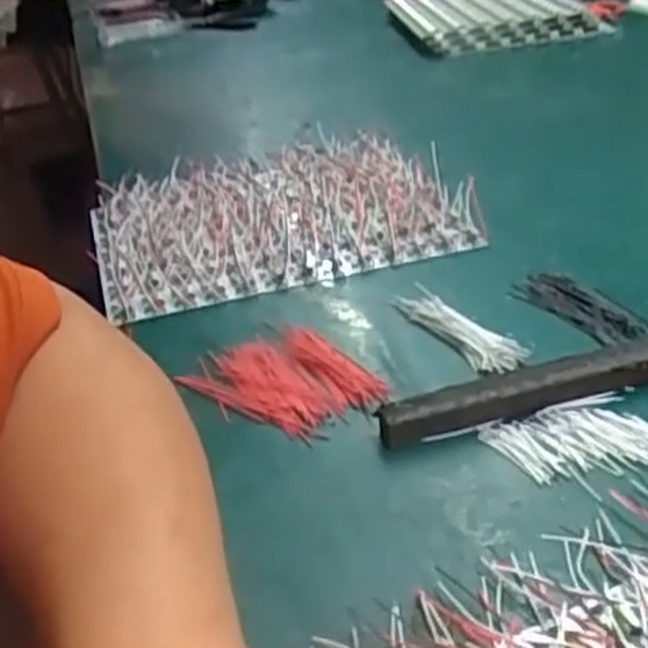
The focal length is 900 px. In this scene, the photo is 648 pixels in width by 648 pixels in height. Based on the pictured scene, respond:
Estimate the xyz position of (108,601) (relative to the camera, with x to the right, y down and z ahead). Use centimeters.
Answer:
(-6.4, 8.2, 26.5)

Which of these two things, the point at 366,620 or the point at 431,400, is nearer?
the point at 366,620

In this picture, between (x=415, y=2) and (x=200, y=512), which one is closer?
(x=200, y=512)

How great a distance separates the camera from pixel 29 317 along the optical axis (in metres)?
0.34

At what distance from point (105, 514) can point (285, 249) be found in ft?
1.47

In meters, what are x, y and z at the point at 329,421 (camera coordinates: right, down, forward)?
(0.003, 0.055, 0.511)

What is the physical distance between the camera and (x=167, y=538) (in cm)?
28.5

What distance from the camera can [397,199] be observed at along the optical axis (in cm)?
77.5

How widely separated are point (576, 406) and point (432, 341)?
0.370 feet

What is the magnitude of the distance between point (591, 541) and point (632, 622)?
4.8cm

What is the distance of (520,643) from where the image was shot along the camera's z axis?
0.35m

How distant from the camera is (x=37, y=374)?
13.11 inches

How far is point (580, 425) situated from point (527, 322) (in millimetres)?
123

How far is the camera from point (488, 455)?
474mm

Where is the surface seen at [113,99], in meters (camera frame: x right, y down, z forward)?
(-0.303, -0.322, 1.299)

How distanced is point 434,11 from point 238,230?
936 millimetres

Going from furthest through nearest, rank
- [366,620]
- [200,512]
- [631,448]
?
[631,448] → [366,620] → [200,512]

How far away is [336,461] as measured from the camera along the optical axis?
18.91 inches

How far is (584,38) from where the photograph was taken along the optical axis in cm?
134.6

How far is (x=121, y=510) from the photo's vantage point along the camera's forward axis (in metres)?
0.29

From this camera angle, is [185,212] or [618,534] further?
[185,212]

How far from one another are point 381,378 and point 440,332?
6.0 cm

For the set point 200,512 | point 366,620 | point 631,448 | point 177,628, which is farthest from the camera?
point 631,448
